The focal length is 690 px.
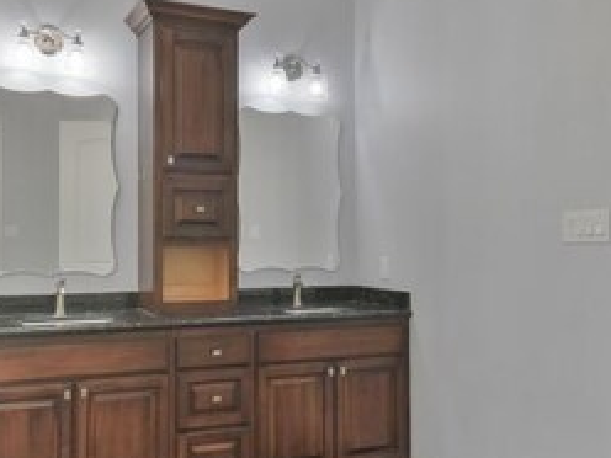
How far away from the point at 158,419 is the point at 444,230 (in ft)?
5.25

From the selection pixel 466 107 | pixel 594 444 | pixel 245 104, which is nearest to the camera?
pixel 594 444

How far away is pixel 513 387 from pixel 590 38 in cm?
142

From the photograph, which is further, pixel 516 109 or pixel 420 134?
pixel 420 134

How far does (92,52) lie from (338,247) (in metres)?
1.76

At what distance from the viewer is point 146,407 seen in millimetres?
2995

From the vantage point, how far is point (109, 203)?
349 cm

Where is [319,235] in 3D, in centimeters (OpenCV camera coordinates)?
(6, 4, 406)

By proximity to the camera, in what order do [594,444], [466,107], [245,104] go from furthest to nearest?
[245,104] → [466,107] → [594,444]

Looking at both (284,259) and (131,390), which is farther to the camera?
(284,259)

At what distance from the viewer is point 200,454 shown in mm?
3097

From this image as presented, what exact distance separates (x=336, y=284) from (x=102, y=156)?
60.9 inches

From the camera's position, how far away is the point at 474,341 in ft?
10.4

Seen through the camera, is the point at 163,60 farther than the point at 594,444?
Yes

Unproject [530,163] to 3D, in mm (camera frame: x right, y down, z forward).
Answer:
(904, -264, 2871)

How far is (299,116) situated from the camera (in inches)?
158

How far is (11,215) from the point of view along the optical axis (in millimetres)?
3278

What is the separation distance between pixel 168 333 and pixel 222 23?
1.56 metres

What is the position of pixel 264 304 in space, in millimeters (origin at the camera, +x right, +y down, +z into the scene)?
(-242, 422, 3834)

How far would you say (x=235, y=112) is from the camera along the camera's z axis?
137 inches

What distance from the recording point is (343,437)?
3.45 m

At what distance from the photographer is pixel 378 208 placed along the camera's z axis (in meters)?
3.90

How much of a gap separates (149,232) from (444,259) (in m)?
1.46
